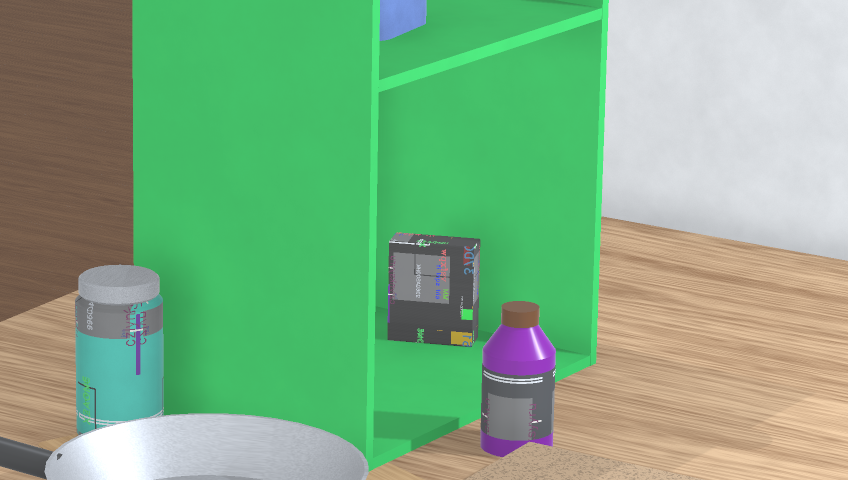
Prompt: How far is the box @ (433, 289) from where the picture was taken? Measure in meters.
Response: 2.94 meters

Prompt: Estimate the distance from the camera to the bottle @ (517, 382). Measure in meters.
Response: 2.70 meters

Prompt: How much distance separates the camera from the jar @ (118, 346)? Measure in meters.
Response: 2.69 meters

Prompt: Please determine whether the point at (818, 20) is closer to the camera than the point at (171, 116). True or false?
Response: False

Prompt: I want the one farther from the camera, the point at (608, 203) or the point at (535, 43).
Response: The point at (608, 203)

Prompt: Distance from camera to the point at (568, 200): does it exceed 1 meter? True or false?
Response: True

